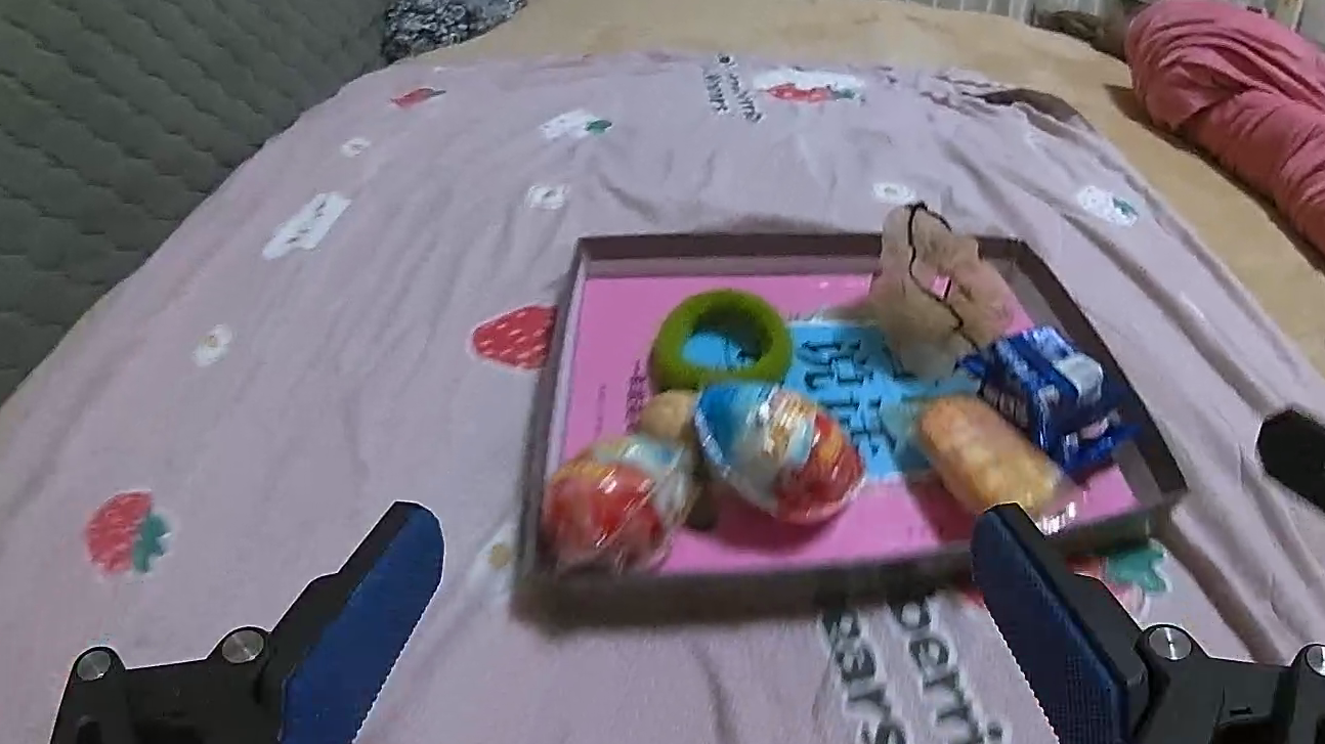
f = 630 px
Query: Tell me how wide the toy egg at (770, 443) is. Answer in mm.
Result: About 47 mm.
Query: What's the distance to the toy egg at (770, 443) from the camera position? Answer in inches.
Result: About 9.5 in.
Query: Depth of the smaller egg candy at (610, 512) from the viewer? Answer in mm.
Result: About 215 mm.
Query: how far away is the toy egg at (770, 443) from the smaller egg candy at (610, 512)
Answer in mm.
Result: About 67 mm.
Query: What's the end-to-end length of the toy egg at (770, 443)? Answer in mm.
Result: About 76 mm.
